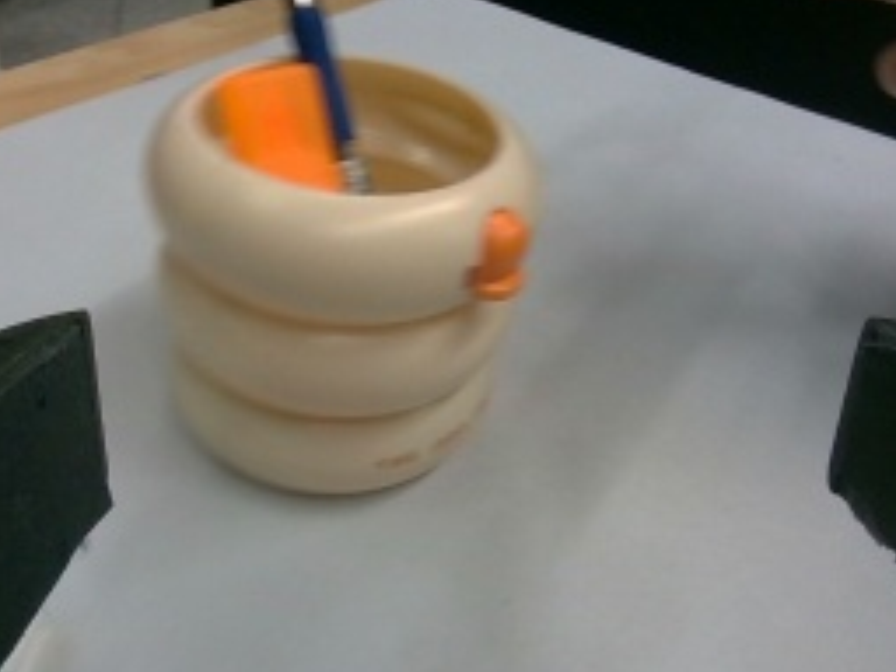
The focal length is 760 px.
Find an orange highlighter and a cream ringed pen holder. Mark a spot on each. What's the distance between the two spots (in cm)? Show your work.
Orange highlighter: at (267, 96), depth ≈ 20.7 cm
Cream ringed pen holder: at (337, 292), depth ≈ 17.2 cm
Difference across the image ≈ 5.9 cm
Depth difference = 20.7 - 17.2 = 3.5 cm
Distance = sqrt(difference across the image^2 + depth difference^2) = sqrt(5.9^2 + 3.5^2) = 6.9 cm
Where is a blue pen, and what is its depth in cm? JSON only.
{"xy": [309, 33], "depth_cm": 21.2}
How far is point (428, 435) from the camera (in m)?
0.216
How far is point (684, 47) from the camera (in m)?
0.985
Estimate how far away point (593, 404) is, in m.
0.268
